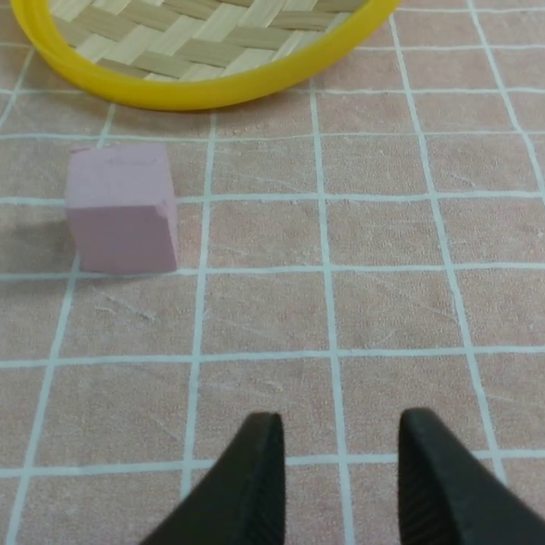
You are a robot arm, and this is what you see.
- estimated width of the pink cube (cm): 3.7
